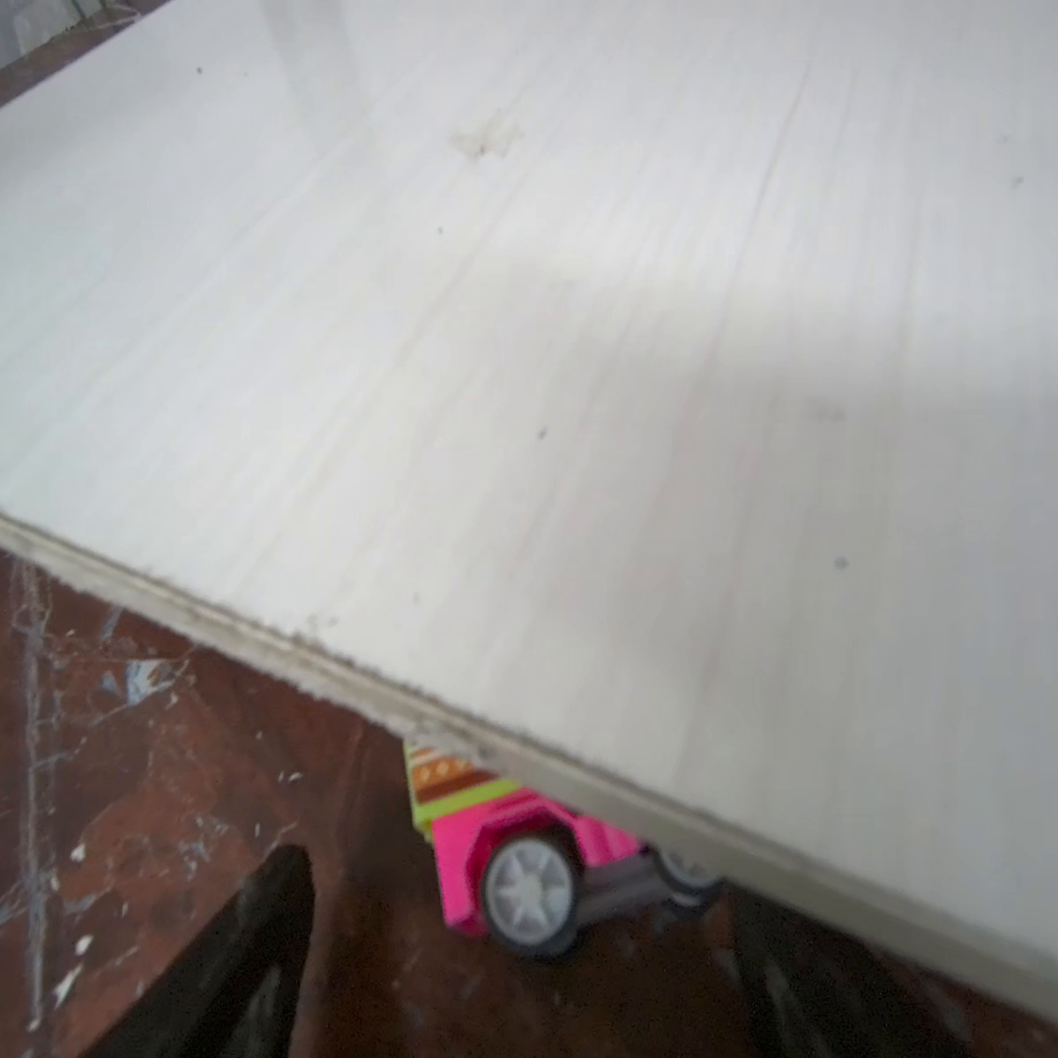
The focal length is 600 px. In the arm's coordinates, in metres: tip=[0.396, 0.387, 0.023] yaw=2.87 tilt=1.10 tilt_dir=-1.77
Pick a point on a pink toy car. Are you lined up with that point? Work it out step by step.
Pink toy car: at (539, 868)
Spot straight below the gripper: (505, 874)
Error right in the picture ≈ 0.007 m
Error up in the picture ≈ -0.001 m
Picture right, in the arm's axes = (cos(yaw), sin(yaw)) = (cos(2.87), sin(2.87)) = (-0.963, 0.268)
Picture up, in the arm's axes = (-sin(yaw), cos(yaw)) = (-0.268, -0.963)
Move = error right · picture right + error up · picture up = 0.007 · (-0.963, 0.268) + (-0.001) · (-0.268, -0.963) = (-0.006, 0.003) m
New position = tip + move = (0.396, 0.387) + (-0.006, 0.003) = (0.390, 0.390) m
Distance to move = √((-0.006)² + 0.003²) = 0.007 m
Lined up (within 0.02 m)? 0.007 < 0.02, so yes
